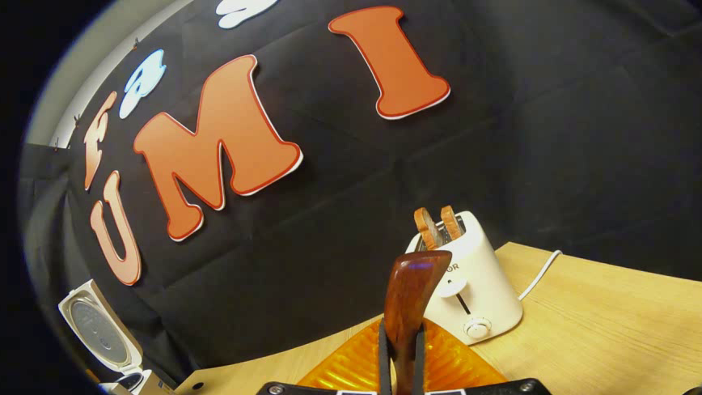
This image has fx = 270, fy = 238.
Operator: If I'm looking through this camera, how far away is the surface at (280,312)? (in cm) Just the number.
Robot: 51.6
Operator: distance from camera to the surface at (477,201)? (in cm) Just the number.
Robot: 48.7
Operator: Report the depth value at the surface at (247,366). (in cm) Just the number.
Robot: 50.5
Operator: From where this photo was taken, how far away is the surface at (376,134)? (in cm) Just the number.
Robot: 46.6
